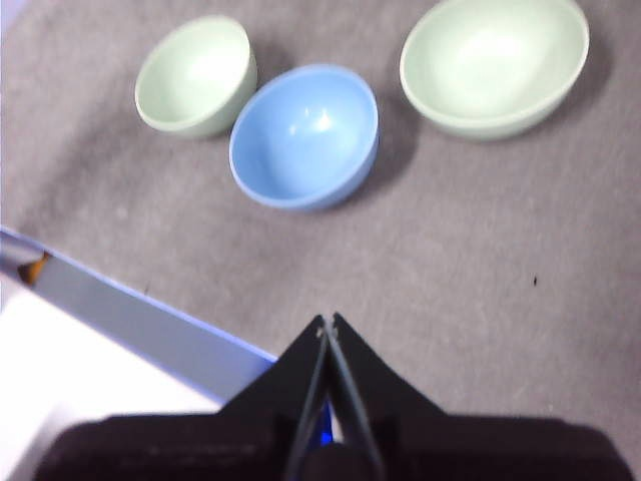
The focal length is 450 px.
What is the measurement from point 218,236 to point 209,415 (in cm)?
39.1

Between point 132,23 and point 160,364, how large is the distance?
47.2 cm

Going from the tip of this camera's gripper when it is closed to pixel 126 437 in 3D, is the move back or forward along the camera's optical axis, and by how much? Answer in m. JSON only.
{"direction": "back", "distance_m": 0.079}

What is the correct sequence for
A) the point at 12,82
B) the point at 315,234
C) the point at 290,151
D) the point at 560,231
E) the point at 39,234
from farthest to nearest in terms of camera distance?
the point at 12,82
the point at 39,234
the point at 290,151
the point at 315,234
the point at 560,231

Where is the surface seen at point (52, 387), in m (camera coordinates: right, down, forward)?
(-0.272, 0.146, 0.446)

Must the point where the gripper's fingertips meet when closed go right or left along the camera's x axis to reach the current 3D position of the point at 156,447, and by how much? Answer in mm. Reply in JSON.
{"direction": "left", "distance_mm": 20}

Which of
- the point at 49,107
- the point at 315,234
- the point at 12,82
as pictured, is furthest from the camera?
the point at 12,82

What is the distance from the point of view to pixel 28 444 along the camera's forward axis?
1.417ft

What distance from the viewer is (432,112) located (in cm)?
34.9

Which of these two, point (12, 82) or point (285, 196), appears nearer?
point (285, 196)

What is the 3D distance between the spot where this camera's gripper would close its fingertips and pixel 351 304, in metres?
0.235

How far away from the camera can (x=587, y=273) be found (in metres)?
0.313

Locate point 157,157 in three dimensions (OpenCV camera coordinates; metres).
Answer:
(-0.191, -0.091, 0.508)

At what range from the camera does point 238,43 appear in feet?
1.554

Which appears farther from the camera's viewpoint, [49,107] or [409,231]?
[49,107]

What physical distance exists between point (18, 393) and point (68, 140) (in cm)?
30.5

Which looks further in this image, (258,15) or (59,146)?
(59,146)

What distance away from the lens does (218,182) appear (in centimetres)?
46.4

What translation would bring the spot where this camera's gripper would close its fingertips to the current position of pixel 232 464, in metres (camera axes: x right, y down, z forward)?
(-0.011, 0.001, -0.080)

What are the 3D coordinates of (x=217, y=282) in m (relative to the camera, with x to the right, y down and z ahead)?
(-0.103, 0.040, 0.419)

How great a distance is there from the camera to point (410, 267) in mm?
360

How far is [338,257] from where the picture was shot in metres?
0.386

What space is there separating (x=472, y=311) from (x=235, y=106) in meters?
0.298

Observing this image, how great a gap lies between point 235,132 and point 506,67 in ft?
0.807

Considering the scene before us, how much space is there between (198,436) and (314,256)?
1.115ft

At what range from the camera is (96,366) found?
43.7 cm

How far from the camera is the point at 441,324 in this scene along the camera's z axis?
1.103 ft
